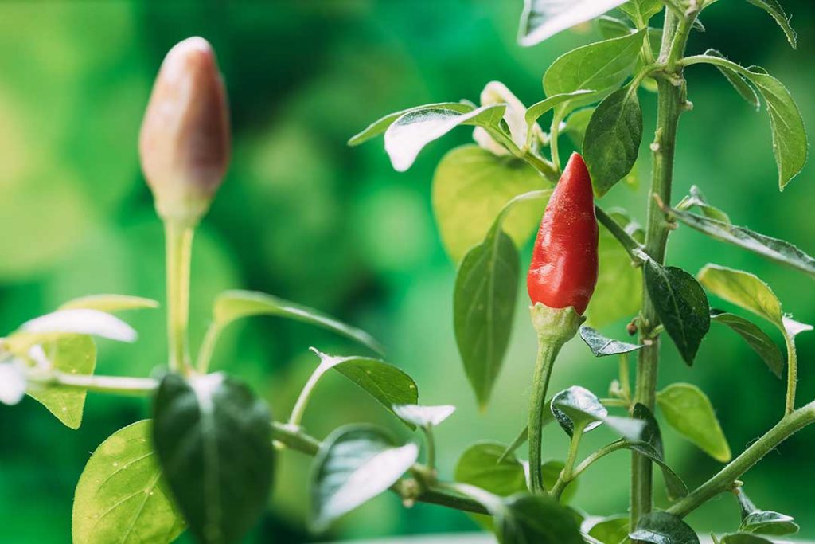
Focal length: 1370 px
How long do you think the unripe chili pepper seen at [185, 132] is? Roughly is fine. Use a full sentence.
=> The real-world length of the unripe chili pepper seen at [185, 132] comes to approximately 3 cm.
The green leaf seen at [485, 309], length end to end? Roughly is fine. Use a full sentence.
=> The object referred to as the green leaf seen at [485, 309] is roughly 4 cm long.
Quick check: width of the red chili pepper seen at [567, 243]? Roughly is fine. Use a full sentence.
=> A grasp on the red chili pepper seen at [567, 243] requires a jaw opening of about 1 cm.
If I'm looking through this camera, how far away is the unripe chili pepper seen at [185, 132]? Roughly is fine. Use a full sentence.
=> The camera depth at the unripe chili pepper seen at [185, 132] is 20 cm.
